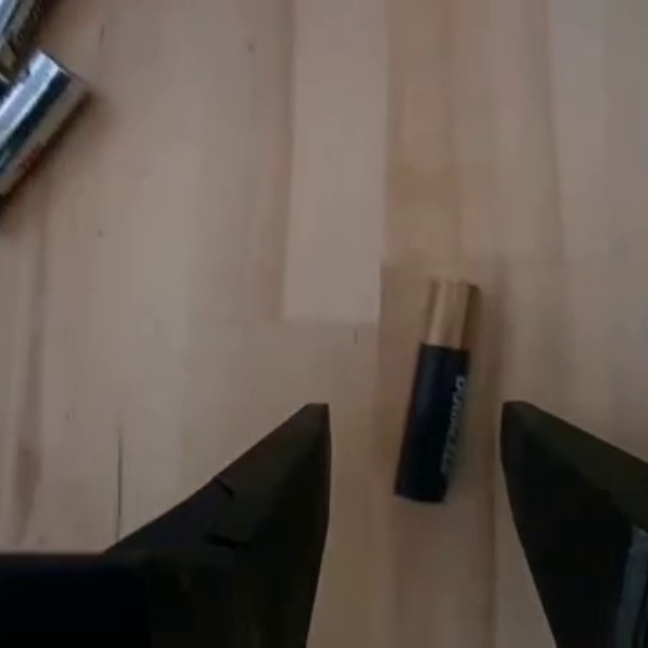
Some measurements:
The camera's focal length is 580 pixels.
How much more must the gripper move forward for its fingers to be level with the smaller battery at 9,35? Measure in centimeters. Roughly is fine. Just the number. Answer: 7
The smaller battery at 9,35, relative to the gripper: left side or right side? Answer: left
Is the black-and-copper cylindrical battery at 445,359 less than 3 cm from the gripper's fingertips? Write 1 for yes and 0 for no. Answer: 1
